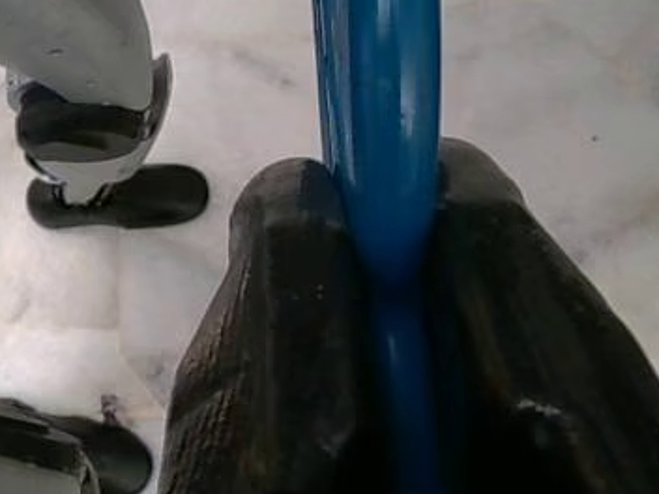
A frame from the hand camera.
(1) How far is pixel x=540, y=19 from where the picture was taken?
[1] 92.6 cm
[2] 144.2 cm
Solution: 1
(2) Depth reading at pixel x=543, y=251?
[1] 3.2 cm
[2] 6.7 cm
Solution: 2
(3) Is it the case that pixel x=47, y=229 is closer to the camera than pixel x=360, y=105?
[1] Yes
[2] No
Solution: 2
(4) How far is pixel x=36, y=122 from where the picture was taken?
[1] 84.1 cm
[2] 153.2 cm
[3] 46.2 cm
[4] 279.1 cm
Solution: 3
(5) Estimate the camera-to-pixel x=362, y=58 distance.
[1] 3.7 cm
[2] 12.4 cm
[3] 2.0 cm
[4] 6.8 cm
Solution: 4
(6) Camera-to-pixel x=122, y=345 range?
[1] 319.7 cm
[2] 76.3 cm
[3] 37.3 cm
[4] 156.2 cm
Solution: 2
